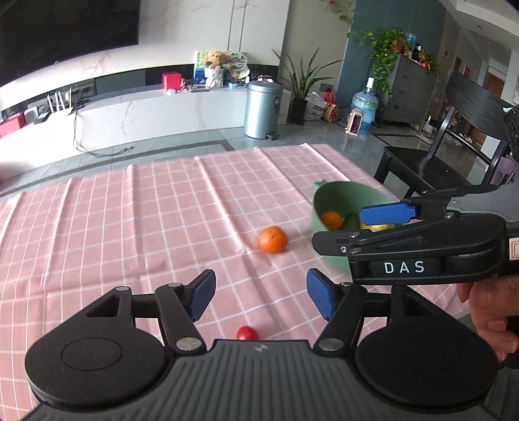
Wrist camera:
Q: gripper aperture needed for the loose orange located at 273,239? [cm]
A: Around 5.0 cm, I'd say.
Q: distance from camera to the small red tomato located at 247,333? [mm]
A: Around 271 mm.
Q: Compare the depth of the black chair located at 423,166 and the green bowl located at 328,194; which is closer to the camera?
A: The closer one is the green bowl.
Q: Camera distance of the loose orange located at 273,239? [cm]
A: About 37.7 cm from the camera.
